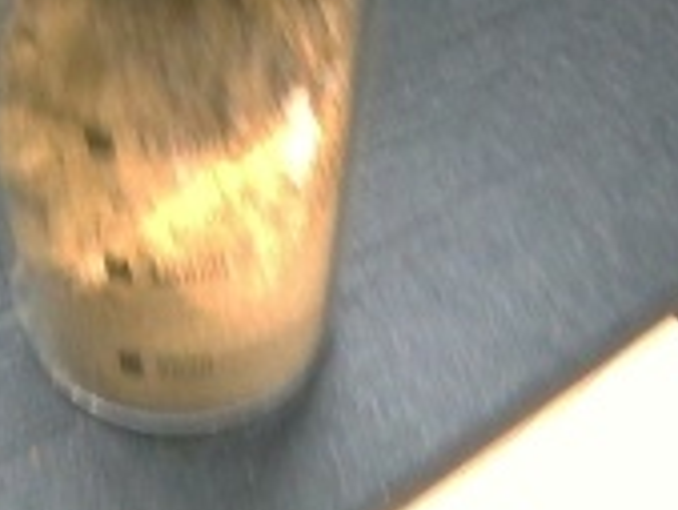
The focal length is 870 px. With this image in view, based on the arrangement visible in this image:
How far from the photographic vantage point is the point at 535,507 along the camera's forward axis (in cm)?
35.7

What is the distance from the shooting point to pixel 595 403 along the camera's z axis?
398mm

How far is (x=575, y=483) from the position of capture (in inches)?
14.44

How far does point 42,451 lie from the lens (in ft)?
0.810

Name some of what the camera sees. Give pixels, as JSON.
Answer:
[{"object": "jar", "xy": [162, 142]}]

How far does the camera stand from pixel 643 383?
407 mm

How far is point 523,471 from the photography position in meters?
0.370

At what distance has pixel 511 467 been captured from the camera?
37.1 cm
